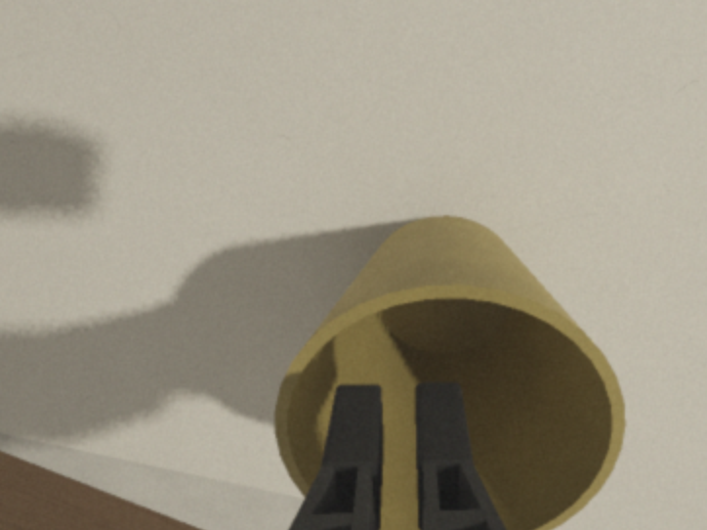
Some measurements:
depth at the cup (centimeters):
19.1
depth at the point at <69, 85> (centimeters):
16.8
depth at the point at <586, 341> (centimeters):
11.2
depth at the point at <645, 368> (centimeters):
21.5
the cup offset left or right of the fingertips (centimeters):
right 3.5
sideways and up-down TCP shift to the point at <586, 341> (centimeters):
right 4.0 / up 1.3
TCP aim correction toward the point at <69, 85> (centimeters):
left 10.5 / up 5.8
